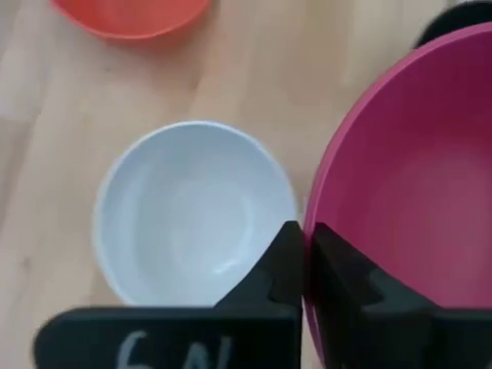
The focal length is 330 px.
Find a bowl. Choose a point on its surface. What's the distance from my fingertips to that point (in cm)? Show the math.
Where the fingertips would meet: pixel (301, 239), depth ~ 10.9 cm
Bowl: pixel (196, 205), depth ~ 30.4 cm
Ahead = object depth - fingertip depth = 30.4 - 10.9 = 19.5 cm
Right of the fingertips ~ -7.8 cm
Down from the fingertips ~ 0.2 cm
Total distance = sqrt(ahead**2 + right**2 + down**2) = sqrt(19.5**2 + (-7.8)**2 + 0.2**2) = 21.0 cm
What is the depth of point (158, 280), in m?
0.26
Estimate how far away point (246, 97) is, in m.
0.34
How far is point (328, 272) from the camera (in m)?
0.07
